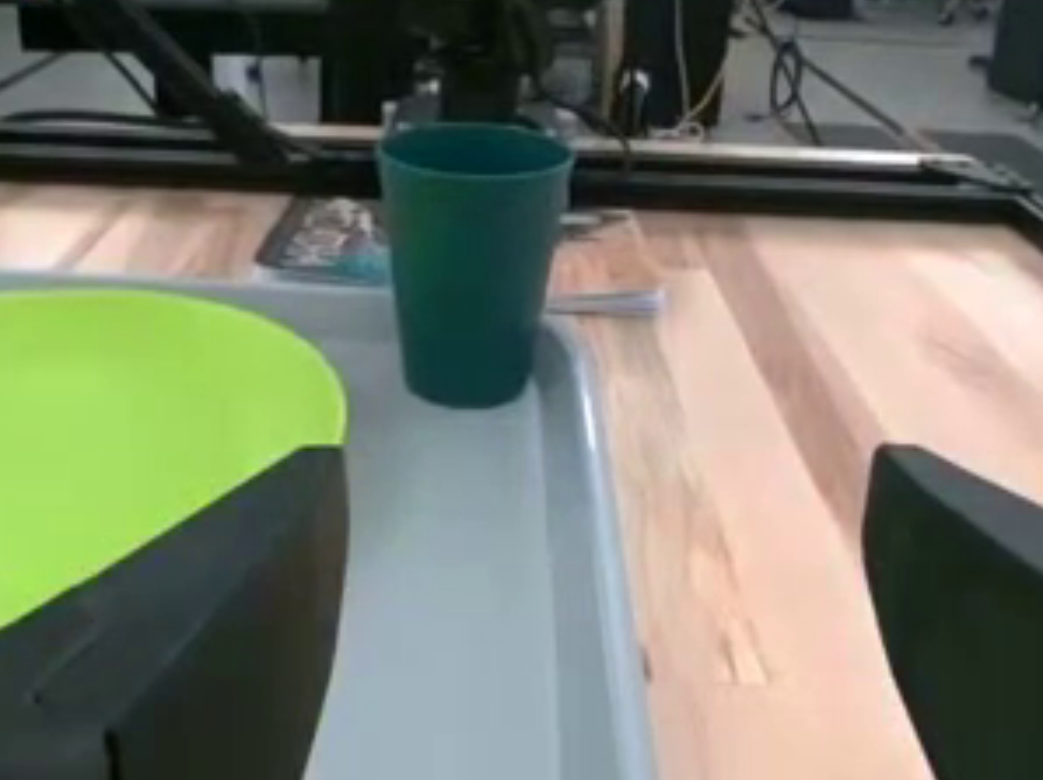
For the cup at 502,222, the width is 65 mm.
